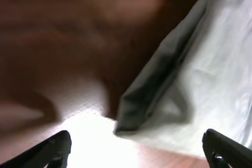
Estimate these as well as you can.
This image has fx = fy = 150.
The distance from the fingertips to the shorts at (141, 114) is 4.1cm.
